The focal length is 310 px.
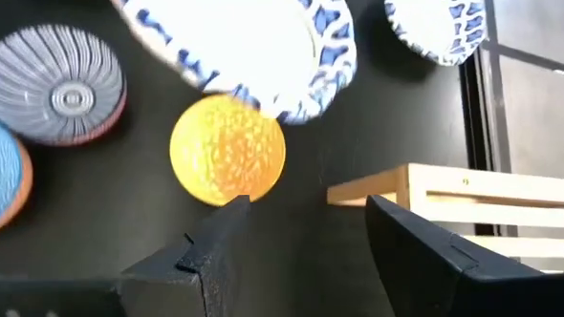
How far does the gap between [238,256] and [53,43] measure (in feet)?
1.151

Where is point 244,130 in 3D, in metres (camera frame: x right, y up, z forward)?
(-0.046, 0.034, 0.381)

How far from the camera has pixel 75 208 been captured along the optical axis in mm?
327

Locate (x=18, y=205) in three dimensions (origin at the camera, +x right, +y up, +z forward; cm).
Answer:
(-23.9, -4.3, 28.2)

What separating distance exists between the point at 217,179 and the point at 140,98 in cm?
13.3

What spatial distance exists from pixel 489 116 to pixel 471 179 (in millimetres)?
299

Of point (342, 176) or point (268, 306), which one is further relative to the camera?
point (342, 176)

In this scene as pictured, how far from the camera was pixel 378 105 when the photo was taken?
0.461m

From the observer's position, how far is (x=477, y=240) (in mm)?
252

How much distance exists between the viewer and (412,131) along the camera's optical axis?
46.7 cm

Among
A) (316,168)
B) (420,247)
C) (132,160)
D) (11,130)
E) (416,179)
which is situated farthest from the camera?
(316,168)

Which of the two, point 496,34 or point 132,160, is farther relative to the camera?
point 496,34

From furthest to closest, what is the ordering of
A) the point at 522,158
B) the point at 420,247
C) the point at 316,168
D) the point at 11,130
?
the point at 522,158
the point at 316,168
the point at 11,130
the point at 420,247

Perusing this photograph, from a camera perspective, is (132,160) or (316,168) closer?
(132,160)

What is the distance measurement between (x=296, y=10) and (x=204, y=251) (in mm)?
248

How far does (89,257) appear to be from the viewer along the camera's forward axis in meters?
0.321

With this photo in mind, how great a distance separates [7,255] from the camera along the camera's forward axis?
30.3 centimetres

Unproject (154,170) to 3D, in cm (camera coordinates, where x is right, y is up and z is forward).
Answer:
(-14.6, -1.4, 35.7)

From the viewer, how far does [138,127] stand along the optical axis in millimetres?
363

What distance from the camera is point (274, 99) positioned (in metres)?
0.184

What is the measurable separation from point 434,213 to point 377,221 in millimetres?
180

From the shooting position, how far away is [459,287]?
58 millimetres

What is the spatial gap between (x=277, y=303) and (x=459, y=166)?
342mm
